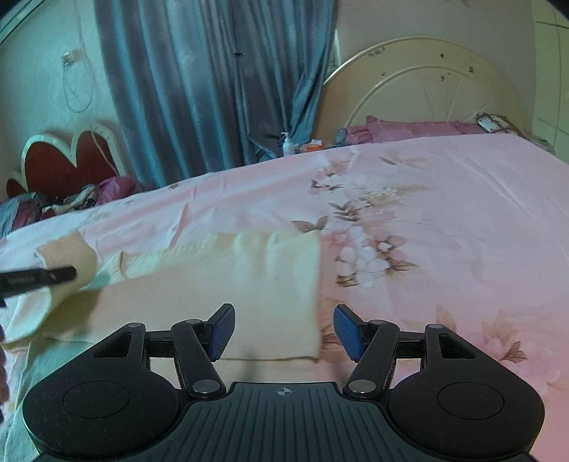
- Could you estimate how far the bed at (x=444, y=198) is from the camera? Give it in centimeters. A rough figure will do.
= 34
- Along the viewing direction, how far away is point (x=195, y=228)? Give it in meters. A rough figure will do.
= 0.38
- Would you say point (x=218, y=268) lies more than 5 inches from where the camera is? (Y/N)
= Y.
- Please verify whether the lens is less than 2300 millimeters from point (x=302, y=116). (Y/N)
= Y.
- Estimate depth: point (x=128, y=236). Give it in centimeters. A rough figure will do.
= 39
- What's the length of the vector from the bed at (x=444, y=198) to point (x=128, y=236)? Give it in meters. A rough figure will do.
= 0.50
